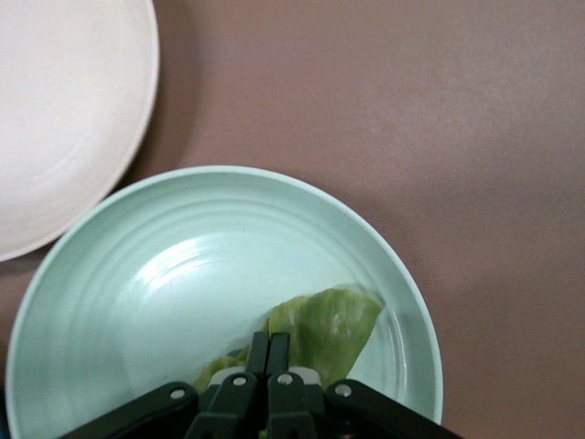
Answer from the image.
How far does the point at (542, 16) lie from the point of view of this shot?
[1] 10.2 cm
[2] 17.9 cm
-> [2]
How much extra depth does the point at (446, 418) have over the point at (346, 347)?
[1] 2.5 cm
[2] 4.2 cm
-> [1]
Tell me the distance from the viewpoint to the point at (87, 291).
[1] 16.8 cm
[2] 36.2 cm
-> [1]
